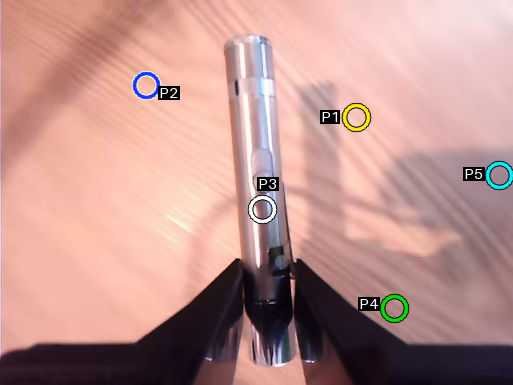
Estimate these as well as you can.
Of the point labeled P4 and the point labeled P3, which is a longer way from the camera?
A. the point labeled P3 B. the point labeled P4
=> B
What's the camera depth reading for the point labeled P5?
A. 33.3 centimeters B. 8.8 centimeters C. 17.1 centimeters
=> C
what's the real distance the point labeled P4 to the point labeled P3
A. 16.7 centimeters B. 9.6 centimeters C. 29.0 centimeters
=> B
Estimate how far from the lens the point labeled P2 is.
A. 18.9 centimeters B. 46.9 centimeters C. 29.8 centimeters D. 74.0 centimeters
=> A
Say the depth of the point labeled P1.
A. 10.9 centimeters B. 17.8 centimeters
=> B
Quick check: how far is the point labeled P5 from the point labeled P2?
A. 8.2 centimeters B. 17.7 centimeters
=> B
